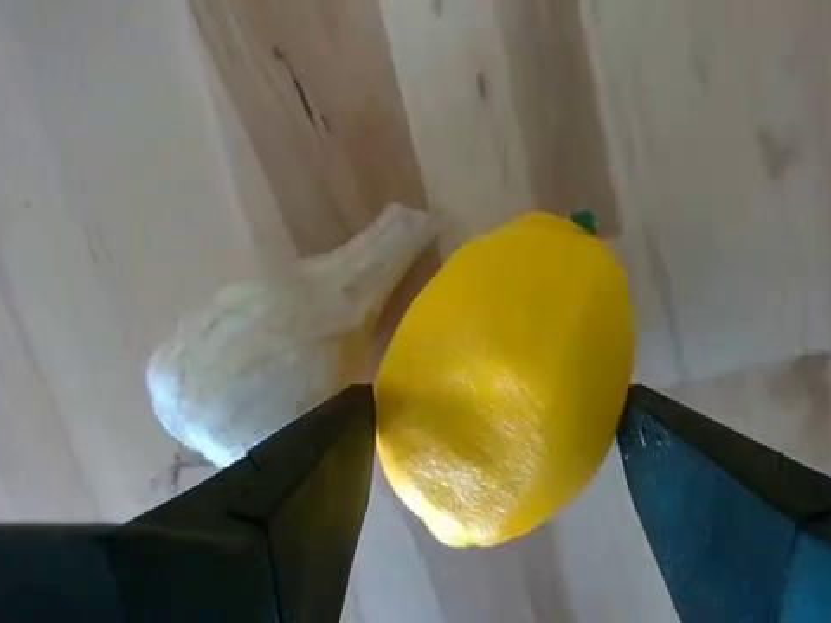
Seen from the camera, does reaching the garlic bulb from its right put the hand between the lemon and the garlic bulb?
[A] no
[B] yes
[B] yes
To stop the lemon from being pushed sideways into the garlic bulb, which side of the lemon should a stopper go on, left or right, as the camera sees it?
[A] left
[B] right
[A] left
